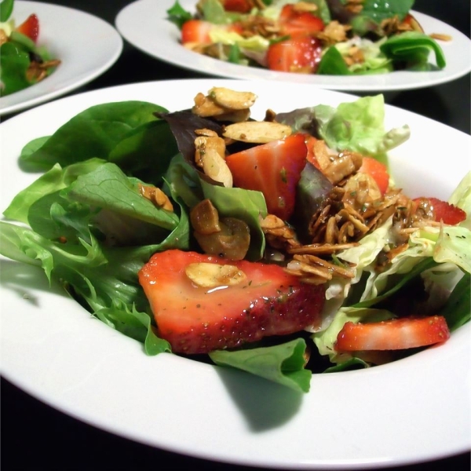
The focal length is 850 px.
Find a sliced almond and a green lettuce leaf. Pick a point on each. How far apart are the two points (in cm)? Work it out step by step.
Sliced almond: at (257, 131), depth ≈ 21.7 cm
Green lettuce leaf: at (91, 134), depth ≈ 23.0 cm
Offset across the image ≈ 4.5 cm
Depth offset = 23.0 - 21.7 = 1.3 cm
Total distance = √(offset across the image² + depth offset²) = √(4.5² + 1.3²) = 4.7 cm
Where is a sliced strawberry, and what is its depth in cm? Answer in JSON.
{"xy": [225, 303], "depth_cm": 19.0}
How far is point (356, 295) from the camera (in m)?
0.22
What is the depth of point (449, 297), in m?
0.21
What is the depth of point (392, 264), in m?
0.21
